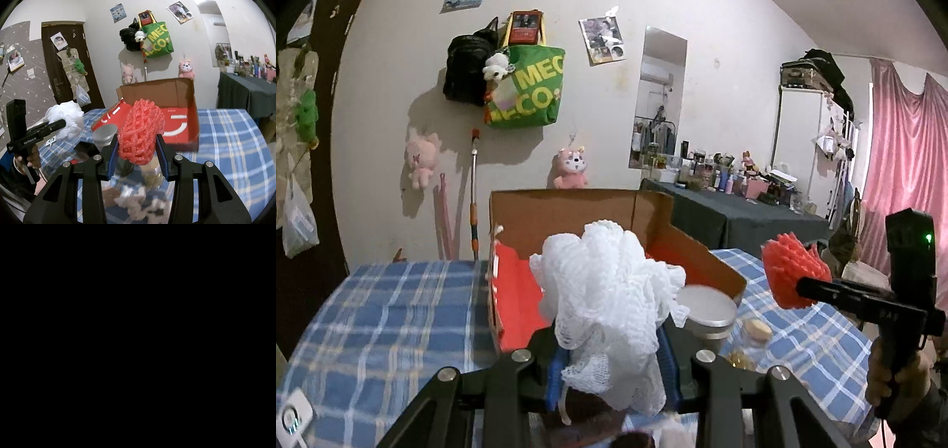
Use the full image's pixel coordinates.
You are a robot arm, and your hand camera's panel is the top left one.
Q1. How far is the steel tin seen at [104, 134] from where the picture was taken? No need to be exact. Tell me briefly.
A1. The steel tin seen at [104, 134] lies at roughly 8 inches from the camera.

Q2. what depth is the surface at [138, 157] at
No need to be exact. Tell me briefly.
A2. The range from the camera to the surface at [138, 157] is 4 inches.

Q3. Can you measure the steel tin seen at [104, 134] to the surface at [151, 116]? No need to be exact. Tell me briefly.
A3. The distance from the steel tin seen at [104, 134] to the surface at [151, 116] is 4 inches.

